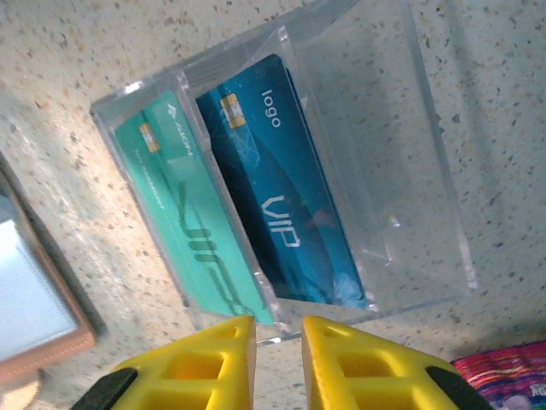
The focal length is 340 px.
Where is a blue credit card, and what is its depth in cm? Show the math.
Location: (264, 151)
Endpoints: (239, 74), (315, 302)
Span in pixels = sqrt((315 - 239)**2 + (302 - 74)**2) = 240 px
True span ~ 8.8 cm
Distance from the camera = focal length * true span / span in pixels = 340 * 8.8 / 240 = 12.5 cm
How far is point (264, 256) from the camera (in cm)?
13.9
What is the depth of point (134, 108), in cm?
12.6
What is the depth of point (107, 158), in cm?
15.6
